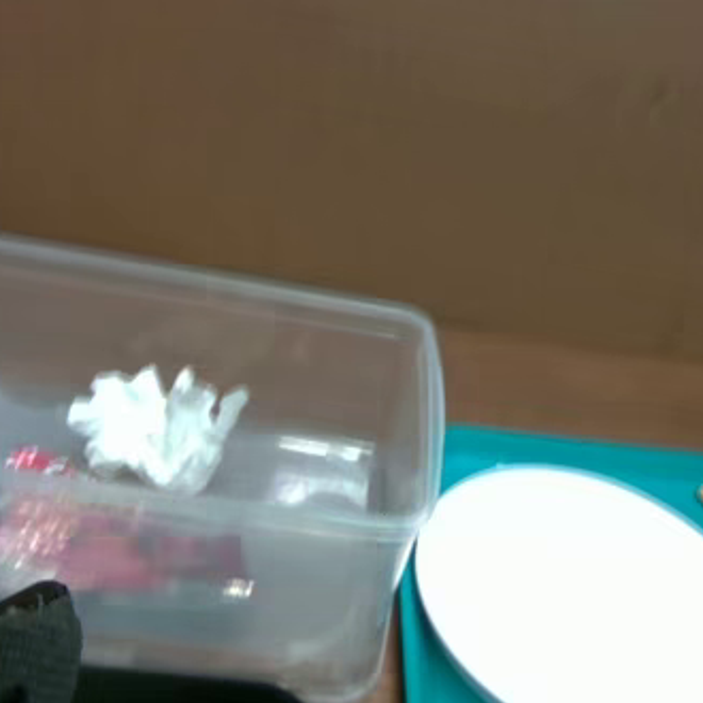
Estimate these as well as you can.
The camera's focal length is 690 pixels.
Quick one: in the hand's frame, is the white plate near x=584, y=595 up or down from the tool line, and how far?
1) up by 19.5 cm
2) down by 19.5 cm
2
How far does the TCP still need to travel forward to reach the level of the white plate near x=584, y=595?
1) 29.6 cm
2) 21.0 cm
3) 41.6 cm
2
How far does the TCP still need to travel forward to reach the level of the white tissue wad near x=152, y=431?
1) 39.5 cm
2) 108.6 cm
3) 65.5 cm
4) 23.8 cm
4
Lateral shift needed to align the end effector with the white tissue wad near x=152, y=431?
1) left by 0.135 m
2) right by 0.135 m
1
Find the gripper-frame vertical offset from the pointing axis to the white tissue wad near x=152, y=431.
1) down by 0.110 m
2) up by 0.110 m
1
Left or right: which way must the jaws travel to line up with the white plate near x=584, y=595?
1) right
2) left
1
